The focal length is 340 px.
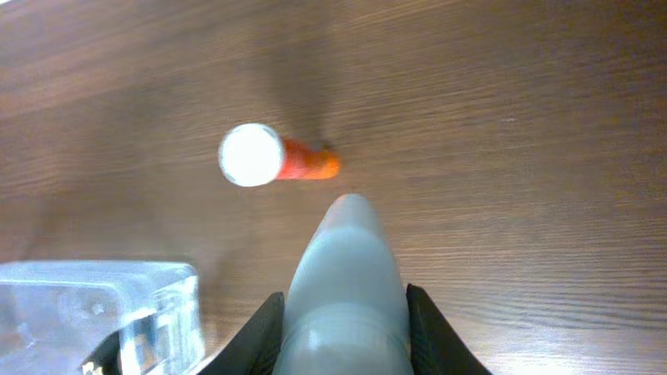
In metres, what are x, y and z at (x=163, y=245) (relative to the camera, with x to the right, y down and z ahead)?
(-0.185, 0.065, 0.373)

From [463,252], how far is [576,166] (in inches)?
4.24

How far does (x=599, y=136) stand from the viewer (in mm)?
250

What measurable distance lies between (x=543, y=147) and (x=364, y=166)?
14.2 centimetres

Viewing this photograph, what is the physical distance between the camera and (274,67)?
1.067ft

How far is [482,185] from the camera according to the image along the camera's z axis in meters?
0.275

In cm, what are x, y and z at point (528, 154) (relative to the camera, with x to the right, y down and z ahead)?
(15.6, -2.5, 26.4)

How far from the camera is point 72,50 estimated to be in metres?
0.404

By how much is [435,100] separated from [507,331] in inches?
7.87

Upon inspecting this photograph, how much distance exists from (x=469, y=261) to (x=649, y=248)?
124 mm

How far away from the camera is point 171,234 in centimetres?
36.9

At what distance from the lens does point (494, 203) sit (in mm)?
273

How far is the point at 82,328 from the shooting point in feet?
1.354

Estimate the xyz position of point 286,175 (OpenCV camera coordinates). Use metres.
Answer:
(-0.028, -0.007, 0.213)

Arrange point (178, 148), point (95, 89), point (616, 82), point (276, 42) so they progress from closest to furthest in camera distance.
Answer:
point (616, 82)
point (276, 42)
point (178, 148)
point (95, 89)

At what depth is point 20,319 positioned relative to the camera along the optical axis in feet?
1.463

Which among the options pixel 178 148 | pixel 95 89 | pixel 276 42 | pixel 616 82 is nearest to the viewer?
pixel 616 82

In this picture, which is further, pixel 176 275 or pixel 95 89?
pixel 95 89

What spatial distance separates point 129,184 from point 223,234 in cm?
13.4

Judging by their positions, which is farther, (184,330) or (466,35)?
(184,330)

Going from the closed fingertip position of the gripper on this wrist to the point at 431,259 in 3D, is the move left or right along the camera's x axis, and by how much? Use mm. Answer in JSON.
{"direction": "right", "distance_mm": 87}

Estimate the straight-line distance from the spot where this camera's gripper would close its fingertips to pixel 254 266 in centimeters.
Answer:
26.0

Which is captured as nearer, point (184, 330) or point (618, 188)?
point (618, 188)

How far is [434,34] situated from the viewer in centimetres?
28.1

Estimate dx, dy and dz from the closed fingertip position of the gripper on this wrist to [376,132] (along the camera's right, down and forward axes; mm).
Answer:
(41, -82, 204)

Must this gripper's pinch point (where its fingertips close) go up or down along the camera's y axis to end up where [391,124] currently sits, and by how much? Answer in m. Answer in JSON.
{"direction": "up", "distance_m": 0.089}

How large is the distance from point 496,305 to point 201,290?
28.7 centimetres
